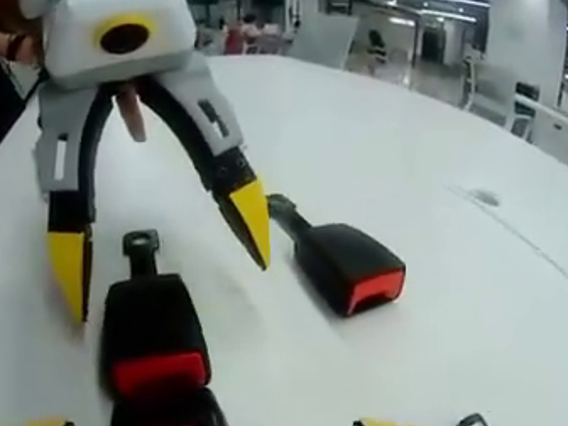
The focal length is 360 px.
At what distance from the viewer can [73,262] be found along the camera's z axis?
0.164 meters

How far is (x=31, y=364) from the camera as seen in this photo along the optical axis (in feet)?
0.508

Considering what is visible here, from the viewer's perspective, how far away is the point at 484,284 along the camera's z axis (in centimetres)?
27.1

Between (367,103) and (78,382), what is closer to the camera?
(78,382)

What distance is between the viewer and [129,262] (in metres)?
0.248

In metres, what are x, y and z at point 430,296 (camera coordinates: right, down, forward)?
(0.113, 0.058, 0.251)

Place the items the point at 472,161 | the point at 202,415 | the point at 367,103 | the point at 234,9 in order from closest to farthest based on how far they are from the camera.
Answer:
the point at 202,415 → the point at 472,161 → the point at 367,103 → the point at 234,9

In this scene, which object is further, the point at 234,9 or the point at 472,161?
the point at 234,9

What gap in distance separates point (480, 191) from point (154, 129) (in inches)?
20.02

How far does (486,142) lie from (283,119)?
48.7 cm

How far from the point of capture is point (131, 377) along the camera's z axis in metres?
0.136

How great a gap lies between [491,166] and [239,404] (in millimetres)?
608

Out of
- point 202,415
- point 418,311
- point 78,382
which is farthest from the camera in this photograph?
point 418,311

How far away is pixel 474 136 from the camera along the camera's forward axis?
2.524 feet

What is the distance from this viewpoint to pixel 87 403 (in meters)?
0.143

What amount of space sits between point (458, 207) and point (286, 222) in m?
0.228

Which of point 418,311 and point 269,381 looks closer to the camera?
point 269,381

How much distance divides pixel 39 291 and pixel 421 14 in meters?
6.101

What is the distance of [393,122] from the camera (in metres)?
0.713

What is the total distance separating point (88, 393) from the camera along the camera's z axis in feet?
0.488

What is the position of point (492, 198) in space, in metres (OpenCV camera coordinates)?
(0.296, -0.031, 0.441)

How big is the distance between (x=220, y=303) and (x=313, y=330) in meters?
0.062

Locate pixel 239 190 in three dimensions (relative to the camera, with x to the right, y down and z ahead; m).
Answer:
(-0.025, -0.013, 0.200)
